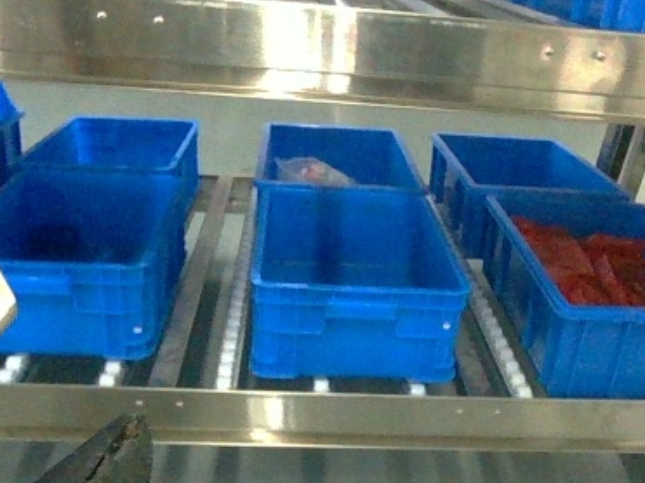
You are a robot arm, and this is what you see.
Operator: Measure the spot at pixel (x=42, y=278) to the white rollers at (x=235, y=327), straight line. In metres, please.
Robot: The 3D distance between the spot at pixel (x=42, y=278) and the white rollers at (x=235, y=327) comes to 0.339 m.
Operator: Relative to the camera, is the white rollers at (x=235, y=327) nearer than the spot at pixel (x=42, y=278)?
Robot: Nope
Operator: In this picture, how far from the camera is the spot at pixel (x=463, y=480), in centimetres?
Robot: The spot at pixel (x=463, y=480) lies at roughly 129.8 cm from the camera.
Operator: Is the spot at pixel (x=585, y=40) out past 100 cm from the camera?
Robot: Nope
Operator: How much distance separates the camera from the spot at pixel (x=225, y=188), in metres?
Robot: The z-distance from the camera to the spot at pixel (x=225, y=188) is 1.744 m.
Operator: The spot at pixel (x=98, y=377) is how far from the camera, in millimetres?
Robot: From the lens, the spot at pixel (x=98, y=377) is about 1083 mm away.
